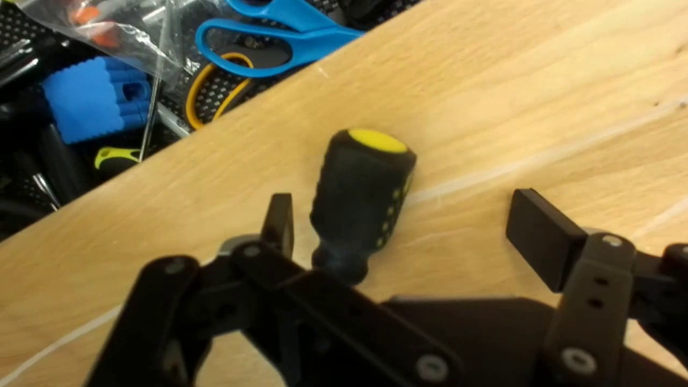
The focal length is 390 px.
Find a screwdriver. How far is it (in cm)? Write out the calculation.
Position in the image: (357, 199)
Opposite edges: (315, 192), (397, 219)
Size in pixels = √((397 - 315)² + (219 - 192)²) = 86 px
True size ≈ 2.8 cm
Depth = focal length · true size / size in pixels = 390 · 2.8 / 86 = 12.7 cm
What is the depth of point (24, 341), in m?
0.191
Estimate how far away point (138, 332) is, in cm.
7.8
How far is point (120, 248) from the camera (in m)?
0.166
